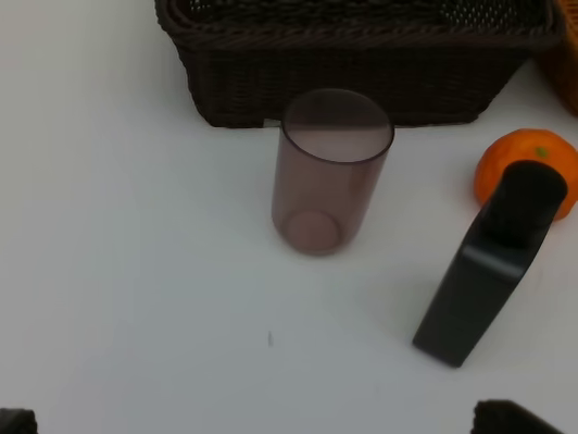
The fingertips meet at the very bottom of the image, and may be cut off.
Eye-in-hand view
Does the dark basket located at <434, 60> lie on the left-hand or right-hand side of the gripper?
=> Right.
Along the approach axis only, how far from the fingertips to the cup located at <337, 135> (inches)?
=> ~11.9 in.
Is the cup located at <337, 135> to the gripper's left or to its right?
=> Right.
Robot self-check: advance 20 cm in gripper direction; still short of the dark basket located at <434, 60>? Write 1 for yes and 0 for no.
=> 1
